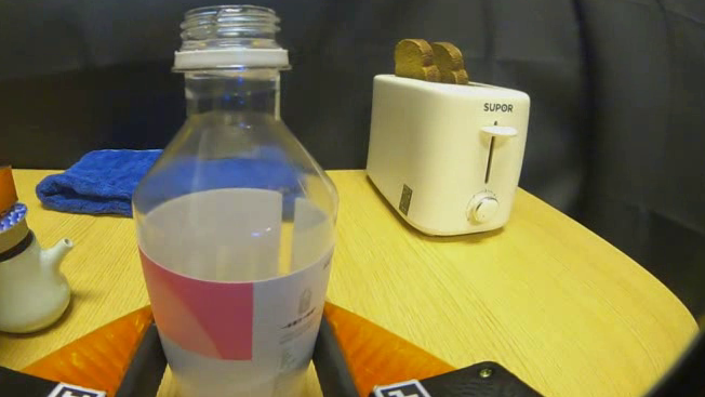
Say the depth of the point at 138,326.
10.1 centimeters from the camera.
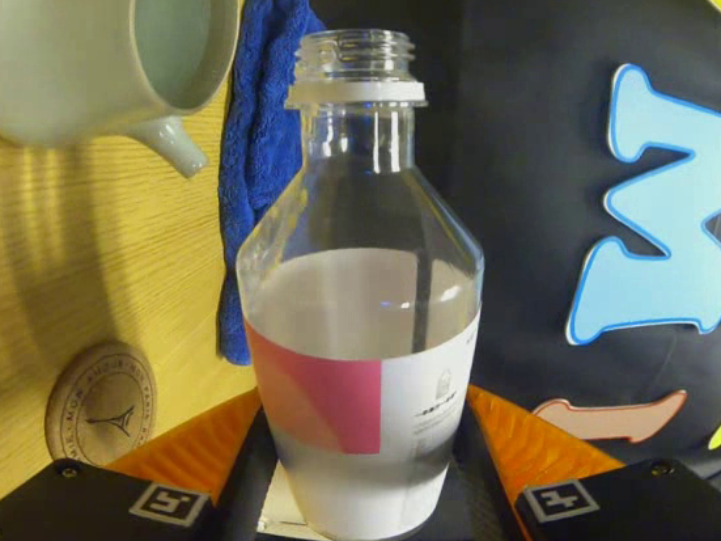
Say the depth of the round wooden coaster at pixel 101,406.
16.6 centimeters from the camera.
